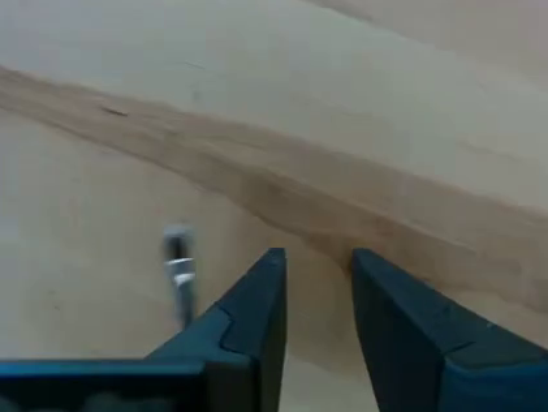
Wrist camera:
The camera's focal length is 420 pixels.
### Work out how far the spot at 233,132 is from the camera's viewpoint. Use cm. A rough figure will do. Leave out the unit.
12

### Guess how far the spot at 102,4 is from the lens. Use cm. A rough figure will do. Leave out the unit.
12

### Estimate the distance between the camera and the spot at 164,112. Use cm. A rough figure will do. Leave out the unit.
12

